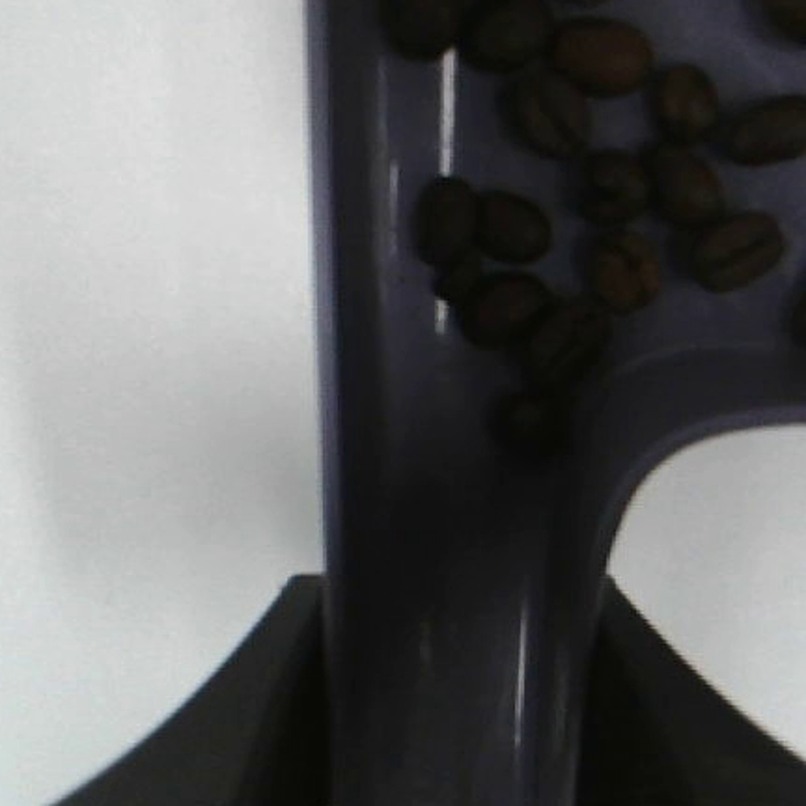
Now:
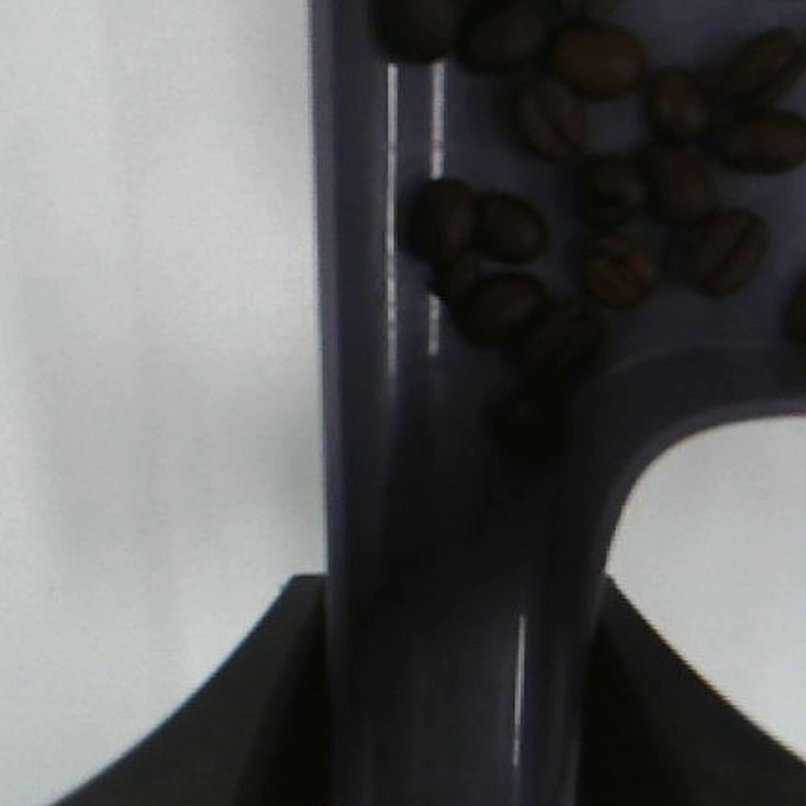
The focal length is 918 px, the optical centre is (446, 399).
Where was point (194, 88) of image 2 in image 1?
[252, 29]
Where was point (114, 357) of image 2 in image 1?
[166, 340]
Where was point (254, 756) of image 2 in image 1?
on the gripper
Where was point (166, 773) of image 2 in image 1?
on the gripper
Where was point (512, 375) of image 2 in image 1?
moved
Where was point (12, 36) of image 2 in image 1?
out of view
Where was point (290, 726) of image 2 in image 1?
on the gripper
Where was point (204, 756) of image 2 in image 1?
on the gripper
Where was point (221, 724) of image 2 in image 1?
on the gripper
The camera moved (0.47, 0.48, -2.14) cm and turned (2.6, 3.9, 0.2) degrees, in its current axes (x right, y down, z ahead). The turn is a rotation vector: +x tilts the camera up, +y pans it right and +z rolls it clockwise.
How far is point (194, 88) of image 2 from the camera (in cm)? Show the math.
Same point in image 1: (252, 29)
Lens distortion: small
Without the rotation = (252, 29) rotated by (-2.6, -3.9, -0.2) degrees = (188, 72)
Disparity in y = 72 − 88 = -16 px
Pixels from centre = 72 − 399 = -327 px
Depth = (focal length × move down − pixels from centre × move ahead) ÷ disparity = (918 × 0.48 − (-327) × (-2.14)) ÷ (-16) = (440.64 − 699.78) ÷ (-16) = -259.14 ÷ (-16) = 16.2 cm
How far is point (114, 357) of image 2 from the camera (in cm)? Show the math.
Same point in image 1: (166, 340)
Lens distortion: small
Without the rotation = (166, 340) rotated by (-2.6, -3.9, -0.2) degrees = (97, 382)
Disparity in y = 382 − 357 = 25 px
Pixels from centre = 382 − 399 = -17 px
Depth = (focal length × move down − pixels from centre × move ahead) ÷ disparity = (918 × 0.48 − (-17) × (-2.14)) ÷ 25 = (440.64 − 36.38) ÷ 25 = 404.26 ÷ 25 = 16.2 cm
